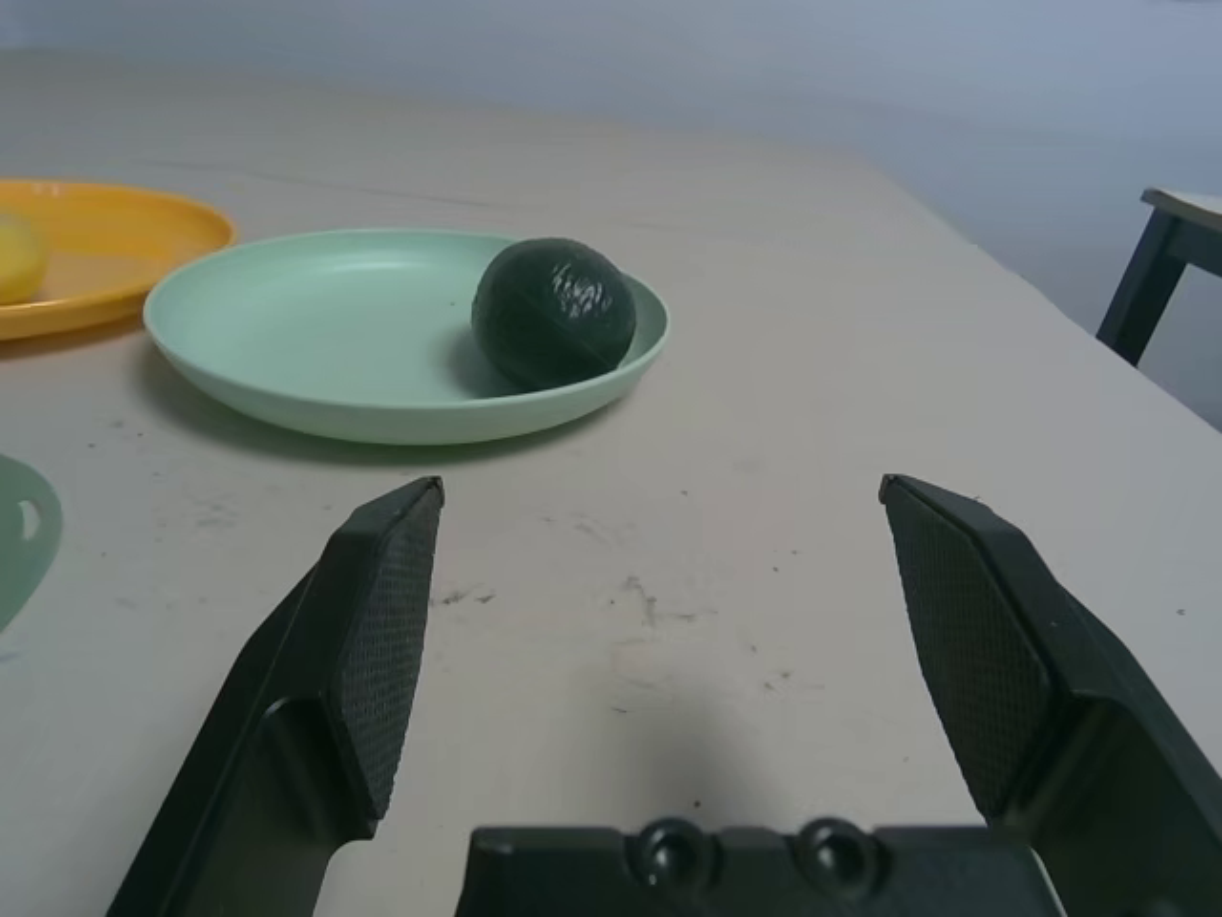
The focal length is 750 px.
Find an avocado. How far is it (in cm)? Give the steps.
Pixel: (554, 314)
Edges: (475, 330), (629, 292)
Apparent size = √((629 - 475)² + (330 - 292)²) = 159 px
Real size ≈ 5.5 cm
Depth = focal length × real size / apparent size = 750 × 5.5 / 159 = 25.9 cm
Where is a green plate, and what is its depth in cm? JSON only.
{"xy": [319, 333], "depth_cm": 29.7}
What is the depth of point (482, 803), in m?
0.14
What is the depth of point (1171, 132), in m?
0.94
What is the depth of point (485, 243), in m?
0.36
